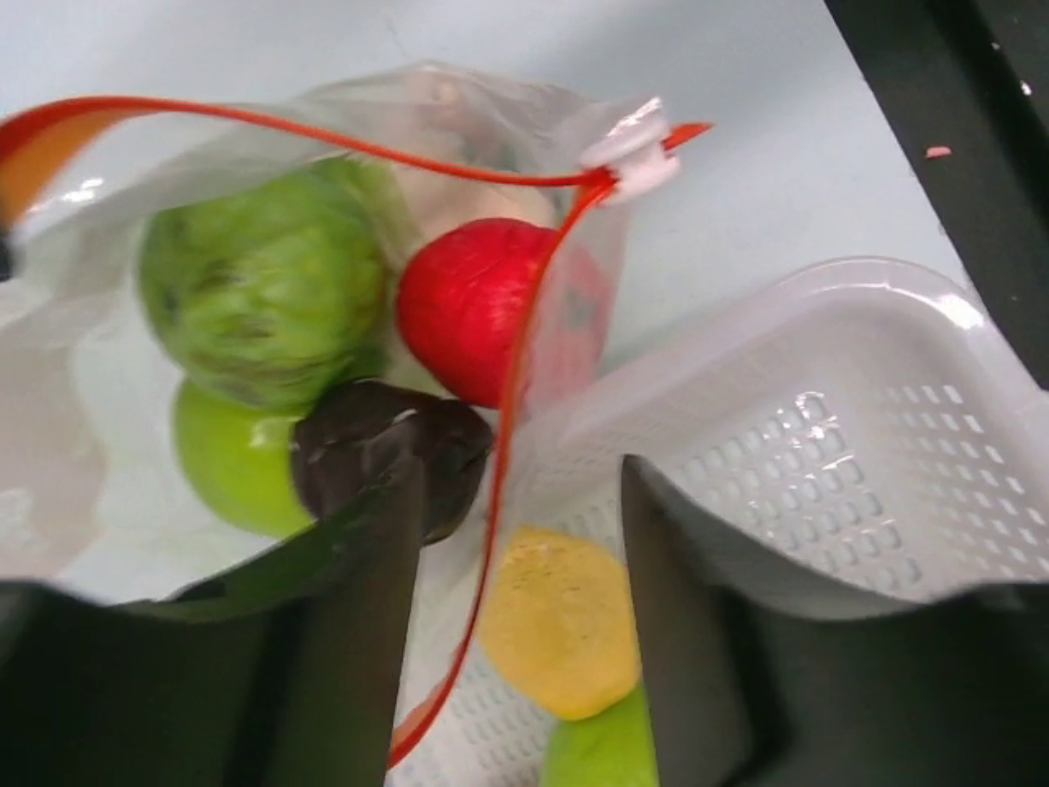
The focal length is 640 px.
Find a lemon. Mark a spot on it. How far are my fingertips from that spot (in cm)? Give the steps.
Where the fingertips would meet: pixel (521, 461), depth ≈ 14.9 cm
Lemon: pixel (558, 623), depth ≈ 25.0 cm
Ahead = object depth - fingertip depth = 25.0 - 14.9 = 10.1 cm
Right of the fingertips ≈ 1.3 cm
Down from the fingertips ≈ 7.7 cm
Straight-line distance = √(ahead² + right² + down²) = √(10.1² + 1.3² + 7.7²) = 12.8 cm
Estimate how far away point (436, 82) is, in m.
0.325
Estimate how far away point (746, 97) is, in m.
0.276
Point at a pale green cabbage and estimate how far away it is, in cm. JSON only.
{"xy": [264, 287], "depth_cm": 16.9}
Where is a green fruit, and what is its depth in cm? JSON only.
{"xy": [599, 746], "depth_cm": 26.1}
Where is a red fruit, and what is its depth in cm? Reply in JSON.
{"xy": [477, 302], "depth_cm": 18.3}
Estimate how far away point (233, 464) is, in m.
0.213
